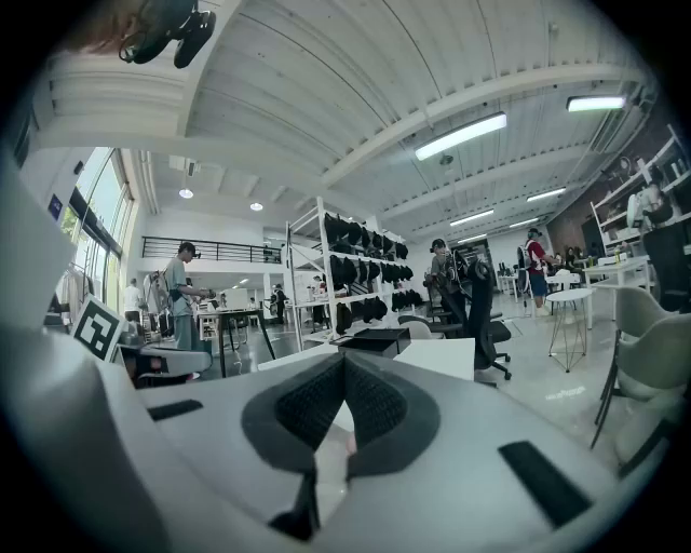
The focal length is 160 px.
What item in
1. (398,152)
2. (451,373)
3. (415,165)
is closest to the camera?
(451,373)

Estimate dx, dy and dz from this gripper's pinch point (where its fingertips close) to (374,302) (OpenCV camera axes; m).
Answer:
(0.323, 0.255, 1.573)

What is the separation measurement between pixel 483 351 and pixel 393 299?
1.302 meters

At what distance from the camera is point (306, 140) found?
5.401 ft

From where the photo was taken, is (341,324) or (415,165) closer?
(341,324)

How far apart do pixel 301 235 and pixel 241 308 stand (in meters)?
1.155

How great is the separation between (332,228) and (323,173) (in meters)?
1.432

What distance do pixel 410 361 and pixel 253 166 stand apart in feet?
7.843

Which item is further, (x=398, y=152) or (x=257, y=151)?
(x=398, y=152)

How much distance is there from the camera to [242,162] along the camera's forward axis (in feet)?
5.001

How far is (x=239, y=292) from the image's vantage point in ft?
5.826

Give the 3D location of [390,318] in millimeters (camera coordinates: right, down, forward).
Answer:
(582, 558, 1965)

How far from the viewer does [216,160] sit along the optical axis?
135.6cm

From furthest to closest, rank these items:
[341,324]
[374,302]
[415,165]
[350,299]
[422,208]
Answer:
[422,208] → [415,165] → [374,302] → [350,299] → [341,324]

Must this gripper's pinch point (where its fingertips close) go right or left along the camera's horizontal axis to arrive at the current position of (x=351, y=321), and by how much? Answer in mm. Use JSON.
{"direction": "right", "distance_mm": 68}

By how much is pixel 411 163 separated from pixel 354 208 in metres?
1.302

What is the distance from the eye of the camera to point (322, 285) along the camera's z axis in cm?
147.6

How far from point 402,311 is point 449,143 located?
2.358 metres

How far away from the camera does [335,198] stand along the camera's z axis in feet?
8.515

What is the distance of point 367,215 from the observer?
336.6 centimetres

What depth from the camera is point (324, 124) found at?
1.463 meters

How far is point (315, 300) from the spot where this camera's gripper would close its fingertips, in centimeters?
157.4

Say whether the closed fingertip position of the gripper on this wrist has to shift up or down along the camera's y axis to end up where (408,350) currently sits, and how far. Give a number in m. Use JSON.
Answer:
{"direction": "down", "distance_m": 0.279}

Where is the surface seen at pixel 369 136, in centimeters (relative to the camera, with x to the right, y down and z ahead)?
(32.8, -174.7, 169.9)

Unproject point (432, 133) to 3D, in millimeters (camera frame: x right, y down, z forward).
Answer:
(1161, -1846, 1584)

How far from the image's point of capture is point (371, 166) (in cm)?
223.4

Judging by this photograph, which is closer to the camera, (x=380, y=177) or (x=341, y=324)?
(x=341, y=324)
